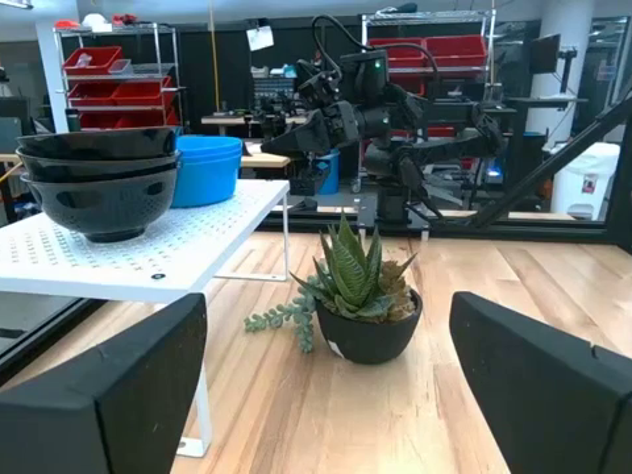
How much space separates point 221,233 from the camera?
353 mm

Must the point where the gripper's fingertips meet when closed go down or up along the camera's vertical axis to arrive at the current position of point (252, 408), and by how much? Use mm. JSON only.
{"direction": "down", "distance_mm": 126}

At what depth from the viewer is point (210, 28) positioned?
440.4 cm

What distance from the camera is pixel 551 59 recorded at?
3559 mm

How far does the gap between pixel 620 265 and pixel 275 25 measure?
450.7cm

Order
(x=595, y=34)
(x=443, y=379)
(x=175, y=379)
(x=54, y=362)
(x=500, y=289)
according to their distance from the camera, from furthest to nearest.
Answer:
(x=595, y=34), (x=500, y=289), (x=54, y=362), (x=443, y=379), (x=175, y=379)

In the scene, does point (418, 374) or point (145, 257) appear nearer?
point (145, 257)

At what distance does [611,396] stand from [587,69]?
495.5 cm

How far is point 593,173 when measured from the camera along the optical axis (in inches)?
141.33

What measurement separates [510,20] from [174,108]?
11.381ft

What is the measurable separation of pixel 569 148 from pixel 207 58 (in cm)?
445.6

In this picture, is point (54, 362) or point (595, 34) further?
point (595, 34)

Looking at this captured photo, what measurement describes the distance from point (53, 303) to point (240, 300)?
0.251 m

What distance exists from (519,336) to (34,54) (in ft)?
18.806

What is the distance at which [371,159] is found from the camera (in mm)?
742

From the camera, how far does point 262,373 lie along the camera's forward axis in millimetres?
402

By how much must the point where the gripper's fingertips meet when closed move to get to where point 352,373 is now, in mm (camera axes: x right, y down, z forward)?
(29, 109, 294)

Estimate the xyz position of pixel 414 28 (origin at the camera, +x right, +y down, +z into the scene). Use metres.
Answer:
(0.948, -2.033, 4.204)

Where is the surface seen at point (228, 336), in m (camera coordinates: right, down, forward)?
(-0.096, 0.109, 0.460)

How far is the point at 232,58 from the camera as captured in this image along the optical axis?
449.0 cm

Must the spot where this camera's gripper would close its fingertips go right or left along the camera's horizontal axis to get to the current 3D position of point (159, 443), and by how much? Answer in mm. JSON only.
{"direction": "left", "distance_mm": 33}

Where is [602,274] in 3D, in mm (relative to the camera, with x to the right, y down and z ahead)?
(410, 54, 628)

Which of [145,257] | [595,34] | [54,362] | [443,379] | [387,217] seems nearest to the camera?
[145,257]

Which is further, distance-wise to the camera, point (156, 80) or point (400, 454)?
point (156, 80)

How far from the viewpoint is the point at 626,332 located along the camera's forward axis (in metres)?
0.479

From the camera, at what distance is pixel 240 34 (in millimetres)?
4447

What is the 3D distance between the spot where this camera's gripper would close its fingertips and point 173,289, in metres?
0.174
